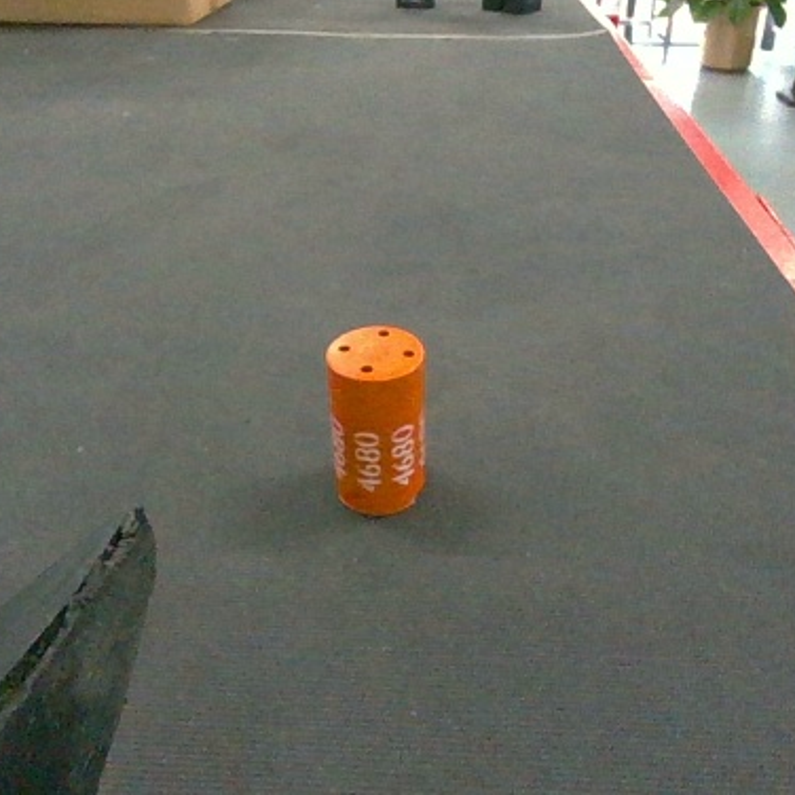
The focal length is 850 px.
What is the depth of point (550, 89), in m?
1.102
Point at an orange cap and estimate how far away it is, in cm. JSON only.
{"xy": [377, 421], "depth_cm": 37.5}
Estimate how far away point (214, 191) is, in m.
0.786
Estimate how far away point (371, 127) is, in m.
0.965
